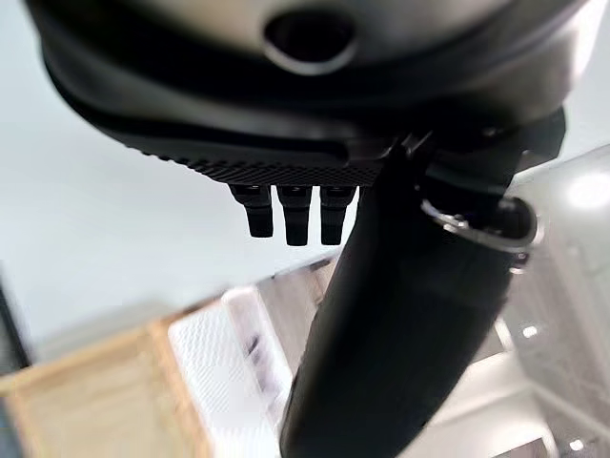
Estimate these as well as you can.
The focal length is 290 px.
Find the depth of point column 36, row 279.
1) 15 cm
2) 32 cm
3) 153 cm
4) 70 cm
4
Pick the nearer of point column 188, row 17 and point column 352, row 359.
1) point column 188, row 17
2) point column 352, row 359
1
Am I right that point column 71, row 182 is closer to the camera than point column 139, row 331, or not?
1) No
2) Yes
1
